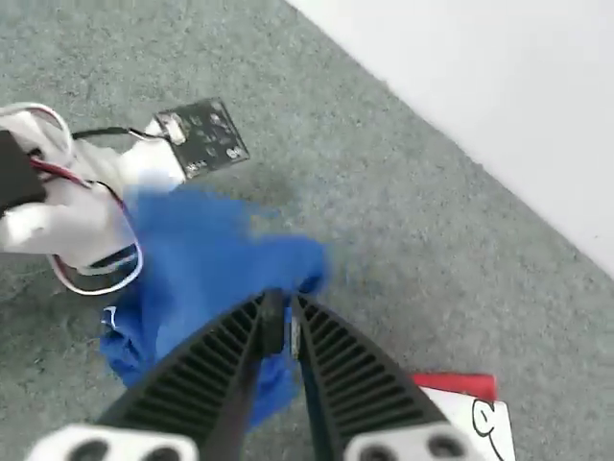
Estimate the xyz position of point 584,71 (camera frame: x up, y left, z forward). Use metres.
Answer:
(0.140, -0.235, 0.380)

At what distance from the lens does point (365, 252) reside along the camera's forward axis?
0.414 m

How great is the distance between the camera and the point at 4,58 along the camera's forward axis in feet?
1.090

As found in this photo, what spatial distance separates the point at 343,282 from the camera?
397 mm

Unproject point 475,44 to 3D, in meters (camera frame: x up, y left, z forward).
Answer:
(0.174, -0.148, 0.406)

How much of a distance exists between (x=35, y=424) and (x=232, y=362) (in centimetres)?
26.7

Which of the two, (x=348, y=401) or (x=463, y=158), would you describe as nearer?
(x=348, y=401)

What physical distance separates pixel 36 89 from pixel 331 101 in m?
0.258

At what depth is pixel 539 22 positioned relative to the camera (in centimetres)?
36.6

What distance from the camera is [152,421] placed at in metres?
0.078

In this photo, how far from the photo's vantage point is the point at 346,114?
1.468 ft

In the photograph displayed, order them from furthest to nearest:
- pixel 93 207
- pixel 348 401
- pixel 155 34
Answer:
pixel 155 34 → pixel 93 207 → pixel 348 401

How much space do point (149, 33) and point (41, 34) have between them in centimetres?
8.4

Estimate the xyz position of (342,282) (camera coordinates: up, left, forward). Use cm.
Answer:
(-4.8, -2.4, 39.7)

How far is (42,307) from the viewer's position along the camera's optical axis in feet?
0.990

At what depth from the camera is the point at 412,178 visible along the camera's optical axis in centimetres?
45.9

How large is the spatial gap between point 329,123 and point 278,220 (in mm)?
120

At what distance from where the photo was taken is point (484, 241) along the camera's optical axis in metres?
0.475

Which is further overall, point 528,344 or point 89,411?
point 528,344

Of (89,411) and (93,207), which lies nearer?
(93,207)

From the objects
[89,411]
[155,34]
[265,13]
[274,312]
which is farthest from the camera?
[265,13]

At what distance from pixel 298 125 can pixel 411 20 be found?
0.146 m

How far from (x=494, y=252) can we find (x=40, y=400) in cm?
43.4
